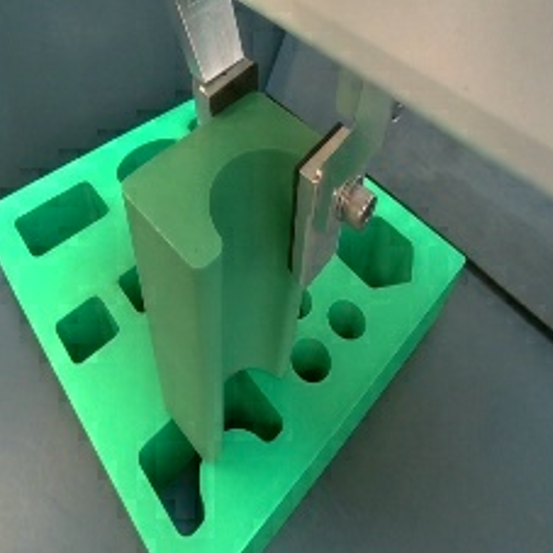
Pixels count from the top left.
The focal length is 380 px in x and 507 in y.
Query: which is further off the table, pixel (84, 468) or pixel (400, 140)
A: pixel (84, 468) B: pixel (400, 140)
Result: B
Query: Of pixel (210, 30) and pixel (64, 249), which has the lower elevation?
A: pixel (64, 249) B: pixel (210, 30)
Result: A
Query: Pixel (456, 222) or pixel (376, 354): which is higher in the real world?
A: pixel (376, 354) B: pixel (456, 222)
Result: A
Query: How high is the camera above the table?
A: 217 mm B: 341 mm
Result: A
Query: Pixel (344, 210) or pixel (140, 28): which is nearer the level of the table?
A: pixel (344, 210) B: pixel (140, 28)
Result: B
